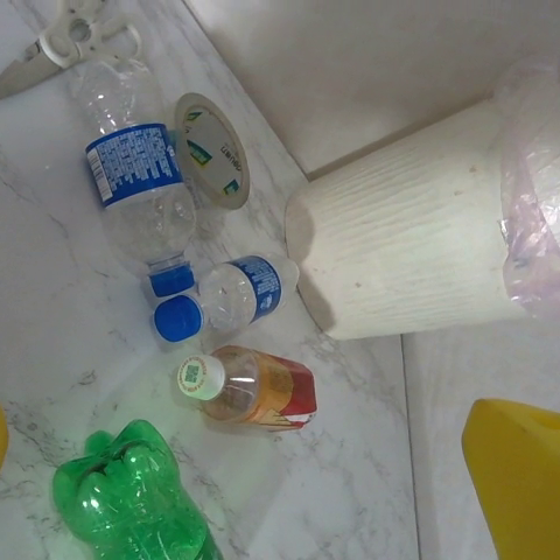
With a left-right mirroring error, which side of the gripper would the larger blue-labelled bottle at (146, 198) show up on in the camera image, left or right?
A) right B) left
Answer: A)
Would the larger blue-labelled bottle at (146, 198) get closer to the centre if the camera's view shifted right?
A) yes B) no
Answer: B)
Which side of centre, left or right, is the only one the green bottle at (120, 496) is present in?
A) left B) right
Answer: A)
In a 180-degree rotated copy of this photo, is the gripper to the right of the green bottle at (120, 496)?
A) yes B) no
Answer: B)
